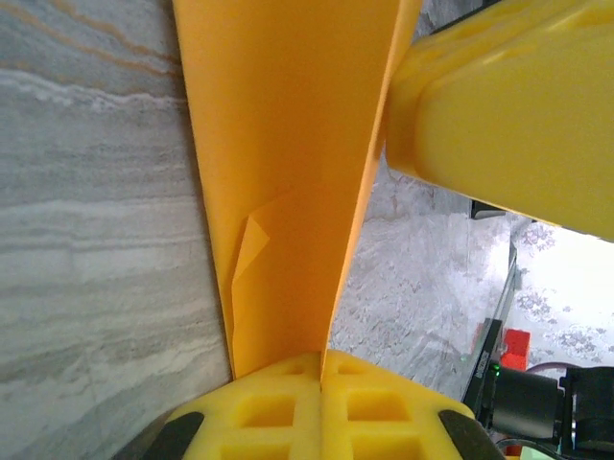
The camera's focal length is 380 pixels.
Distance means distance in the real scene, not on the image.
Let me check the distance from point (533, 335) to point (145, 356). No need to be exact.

Approx. 704mm

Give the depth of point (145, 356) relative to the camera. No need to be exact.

Approx. 63mm

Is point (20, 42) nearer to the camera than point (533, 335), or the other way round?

Point (20, 42)

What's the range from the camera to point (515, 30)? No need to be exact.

Approx. 69mm

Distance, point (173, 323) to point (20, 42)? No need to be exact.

Approx. 47mm

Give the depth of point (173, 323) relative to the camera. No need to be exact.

Approx. 68mm

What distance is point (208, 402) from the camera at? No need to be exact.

Approx. 67mm

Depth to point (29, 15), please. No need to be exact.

Approx. 46mm

